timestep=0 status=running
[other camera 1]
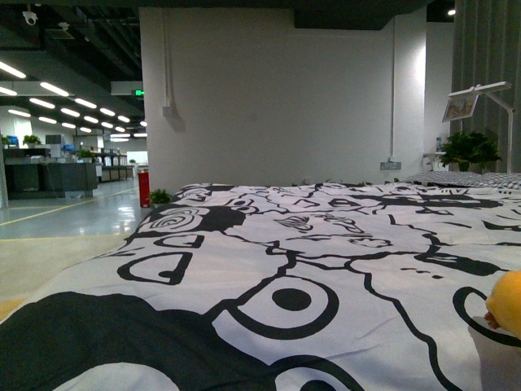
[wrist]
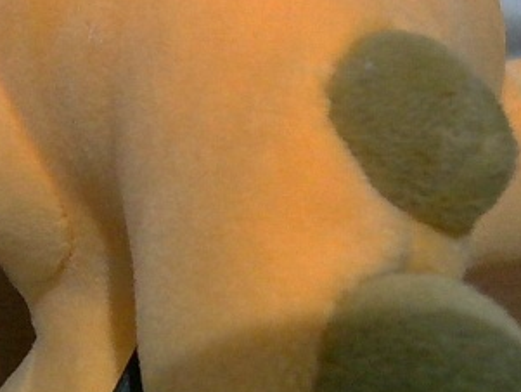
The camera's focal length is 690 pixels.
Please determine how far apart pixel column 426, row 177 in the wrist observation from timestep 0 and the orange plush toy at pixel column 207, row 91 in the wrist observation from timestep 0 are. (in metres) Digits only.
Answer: 0.024
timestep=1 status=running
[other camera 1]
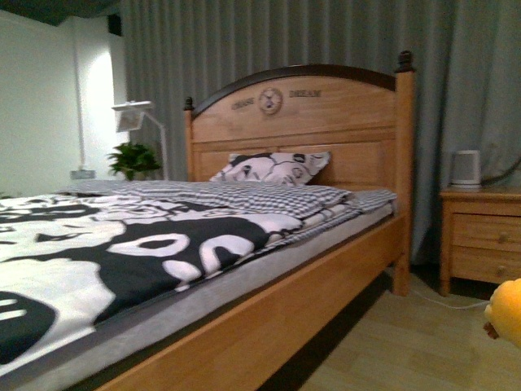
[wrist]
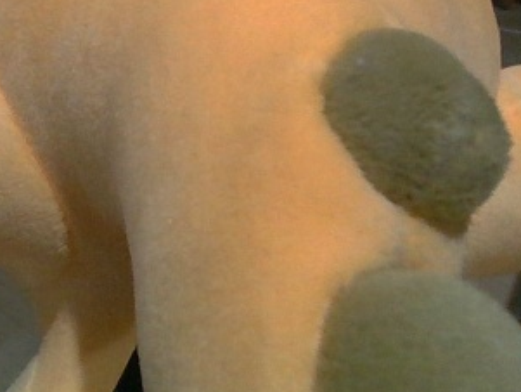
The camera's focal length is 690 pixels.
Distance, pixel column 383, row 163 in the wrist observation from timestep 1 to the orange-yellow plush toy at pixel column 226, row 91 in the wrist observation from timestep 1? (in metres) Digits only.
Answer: 0.018
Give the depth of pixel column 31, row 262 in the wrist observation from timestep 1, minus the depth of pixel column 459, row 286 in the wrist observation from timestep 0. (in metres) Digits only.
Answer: 0.052
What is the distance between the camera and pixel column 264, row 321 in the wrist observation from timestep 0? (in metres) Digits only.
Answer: 0.061
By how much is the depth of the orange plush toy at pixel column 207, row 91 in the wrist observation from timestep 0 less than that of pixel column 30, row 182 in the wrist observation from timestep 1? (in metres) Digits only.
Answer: 0.032
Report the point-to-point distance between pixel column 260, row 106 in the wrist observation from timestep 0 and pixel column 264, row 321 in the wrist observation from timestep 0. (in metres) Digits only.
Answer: 0.021
